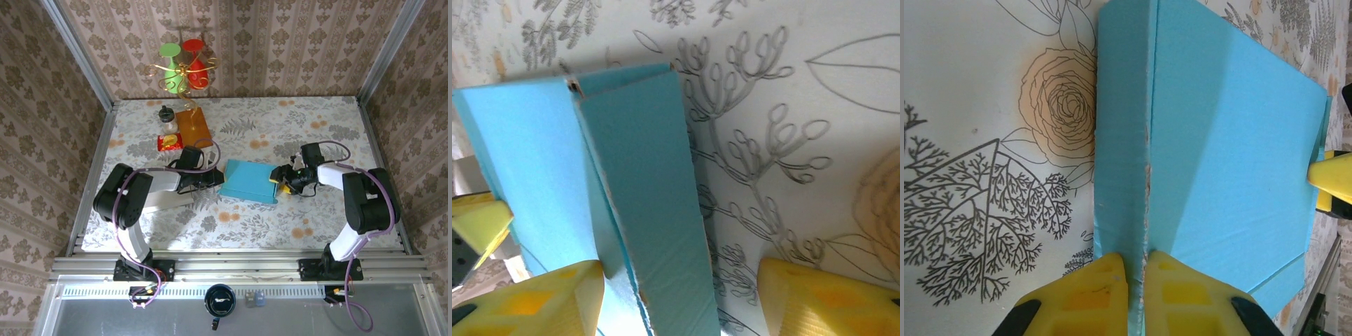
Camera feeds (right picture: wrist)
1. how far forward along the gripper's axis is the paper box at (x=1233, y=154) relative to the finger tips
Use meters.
0.046 m
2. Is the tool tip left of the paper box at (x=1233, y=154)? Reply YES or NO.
YES
